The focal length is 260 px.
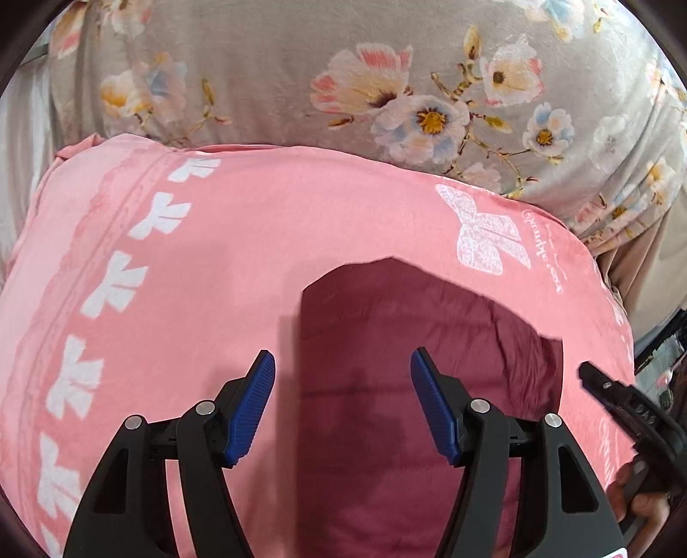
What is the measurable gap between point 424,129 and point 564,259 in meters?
0.503

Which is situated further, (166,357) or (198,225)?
(198,225)

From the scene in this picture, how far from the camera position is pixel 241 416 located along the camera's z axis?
2.90 inches

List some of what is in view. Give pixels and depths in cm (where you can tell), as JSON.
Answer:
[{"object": "grey floral fabric", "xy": [343, 78], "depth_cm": 37.0}, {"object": "pink blanket", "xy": [215, 265], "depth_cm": 33.2}, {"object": "maroon quilted jacket", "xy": [419, 340]}]

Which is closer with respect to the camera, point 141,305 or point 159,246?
point 141,305

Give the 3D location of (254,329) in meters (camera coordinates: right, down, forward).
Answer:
(-0.102, 0.047, 0.286)

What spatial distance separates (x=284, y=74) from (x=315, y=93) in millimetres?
72

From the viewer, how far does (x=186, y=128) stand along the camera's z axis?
446mm

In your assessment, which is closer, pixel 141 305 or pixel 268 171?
pixel 141 305

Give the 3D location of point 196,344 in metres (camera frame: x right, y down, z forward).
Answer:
(-0.165, 0.062, 0.256)

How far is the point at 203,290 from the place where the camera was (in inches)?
11.90

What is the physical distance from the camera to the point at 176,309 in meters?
0.276

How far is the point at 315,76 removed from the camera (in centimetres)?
36.4

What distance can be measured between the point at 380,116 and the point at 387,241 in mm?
276

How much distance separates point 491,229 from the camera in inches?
20.38

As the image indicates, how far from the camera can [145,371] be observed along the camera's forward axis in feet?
0.712

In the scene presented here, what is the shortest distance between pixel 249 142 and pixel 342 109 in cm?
22.2

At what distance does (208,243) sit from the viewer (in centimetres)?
35.3
